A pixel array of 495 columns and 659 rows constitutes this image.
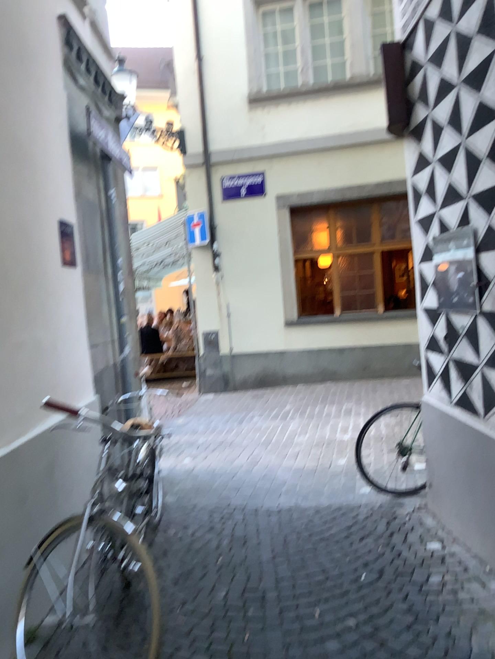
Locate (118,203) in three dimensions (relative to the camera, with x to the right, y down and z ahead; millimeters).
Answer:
(-1067, -994, 4578)

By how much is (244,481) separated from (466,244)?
8.93 feet

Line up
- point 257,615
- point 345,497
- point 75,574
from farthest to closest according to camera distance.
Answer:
point 345,497 > point 257,615 > point 75,574

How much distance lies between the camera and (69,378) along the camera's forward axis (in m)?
3.25

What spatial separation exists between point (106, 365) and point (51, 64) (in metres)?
2.02

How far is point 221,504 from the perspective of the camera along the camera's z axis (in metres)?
3.95

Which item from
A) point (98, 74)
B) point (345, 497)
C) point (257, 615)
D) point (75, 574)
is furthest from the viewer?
point (98, 74)

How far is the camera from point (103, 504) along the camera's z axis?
191 cm

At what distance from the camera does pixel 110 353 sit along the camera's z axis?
4211 millimetres

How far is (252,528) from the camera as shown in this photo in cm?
348

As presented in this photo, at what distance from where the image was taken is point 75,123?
3.75 meters

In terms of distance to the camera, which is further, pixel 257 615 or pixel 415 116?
pixel 415 116

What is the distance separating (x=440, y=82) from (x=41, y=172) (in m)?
2.13

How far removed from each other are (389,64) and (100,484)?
9.27 ft

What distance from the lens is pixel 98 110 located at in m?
4.25

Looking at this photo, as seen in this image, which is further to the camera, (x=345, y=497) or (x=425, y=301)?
(x=345, y=497)

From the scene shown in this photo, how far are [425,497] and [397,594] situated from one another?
1.28 metres

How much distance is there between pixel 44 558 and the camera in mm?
2453

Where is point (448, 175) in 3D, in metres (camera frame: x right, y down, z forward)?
(1.00, -0.73, 2.72)

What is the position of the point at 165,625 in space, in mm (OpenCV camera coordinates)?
(-355, 1324, 2391)

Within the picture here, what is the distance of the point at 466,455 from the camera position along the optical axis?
278 cm

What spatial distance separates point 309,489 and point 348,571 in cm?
139

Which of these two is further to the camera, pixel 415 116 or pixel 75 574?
pixel 415 116
